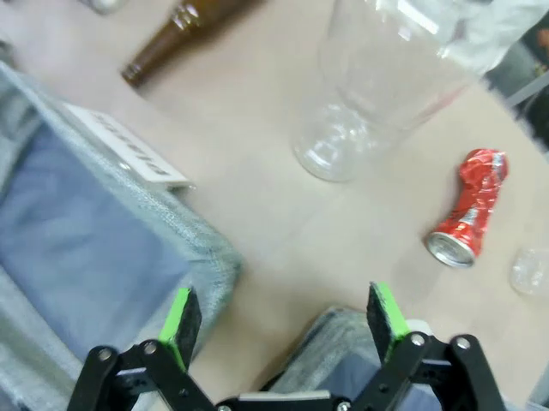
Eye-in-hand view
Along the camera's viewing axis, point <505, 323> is 11.3 inches out.
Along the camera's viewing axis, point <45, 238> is 10.1 inches out.
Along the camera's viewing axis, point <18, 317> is 9.3 inches out.
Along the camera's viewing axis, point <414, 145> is 12.0 inches out.
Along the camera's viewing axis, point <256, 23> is 12.2 inches out.
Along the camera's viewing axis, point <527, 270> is 11.7 inches out.
